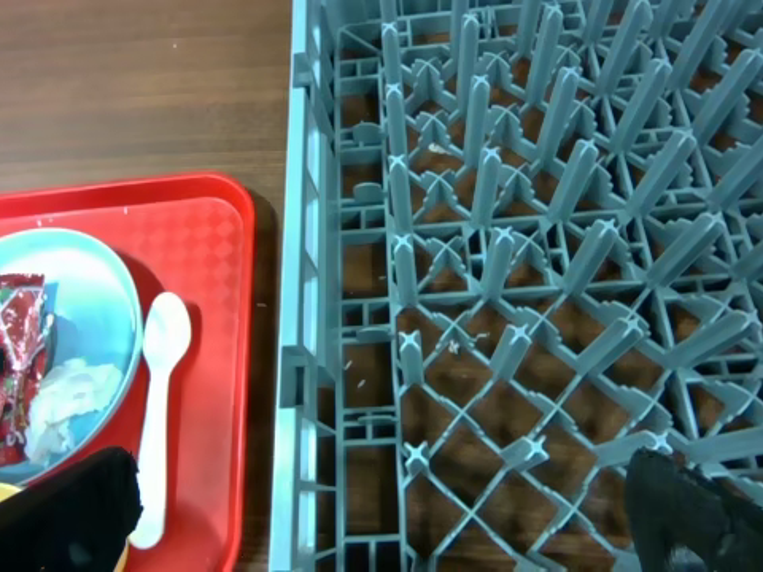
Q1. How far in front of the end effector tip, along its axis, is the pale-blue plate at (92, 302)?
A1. about 26.2 centimetres

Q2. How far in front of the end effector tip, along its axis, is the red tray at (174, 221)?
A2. about 30.9 centimetres

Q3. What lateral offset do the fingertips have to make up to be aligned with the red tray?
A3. left 16.1 centimetres

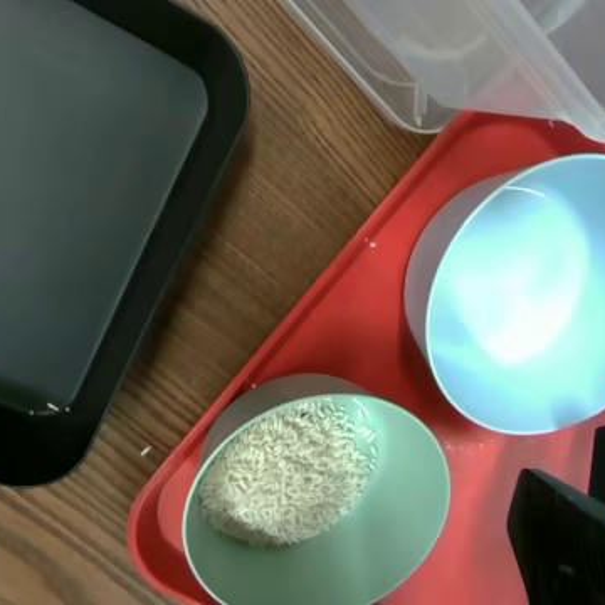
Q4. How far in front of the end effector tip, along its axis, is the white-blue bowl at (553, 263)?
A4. about 17.6 centimetres

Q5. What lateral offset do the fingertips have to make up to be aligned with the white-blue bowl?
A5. right 14.8 centimetres

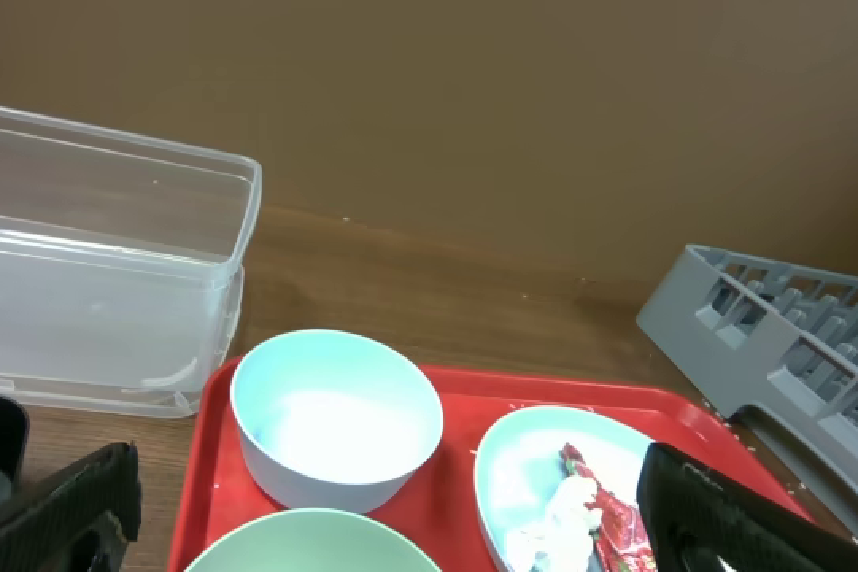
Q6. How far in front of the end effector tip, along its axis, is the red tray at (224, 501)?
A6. about 12.0 centimetres

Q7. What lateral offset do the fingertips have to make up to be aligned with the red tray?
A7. left 8.8 centimetres

